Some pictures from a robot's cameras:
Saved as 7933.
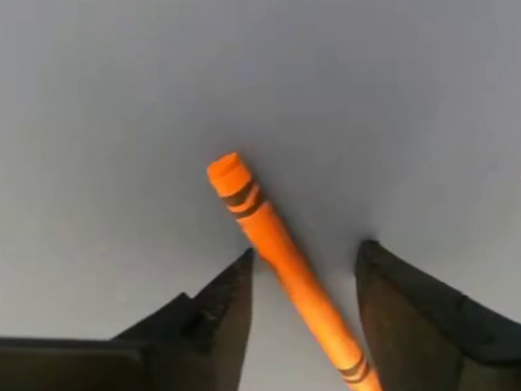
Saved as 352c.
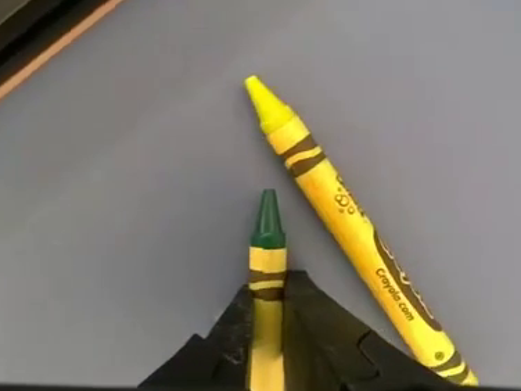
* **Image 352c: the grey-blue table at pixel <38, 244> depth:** 8 cm
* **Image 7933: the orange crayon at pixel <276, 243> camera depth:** 10 cm
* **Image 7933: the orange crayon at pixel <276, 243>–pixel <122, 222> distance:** 4 cm
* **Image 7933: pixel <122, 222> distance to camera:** 10 cm
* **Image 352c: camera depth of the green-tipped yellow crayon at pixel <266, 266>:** 9 cm
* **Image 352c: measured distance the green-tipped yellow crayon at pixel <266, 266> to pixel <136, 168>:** 3 cm
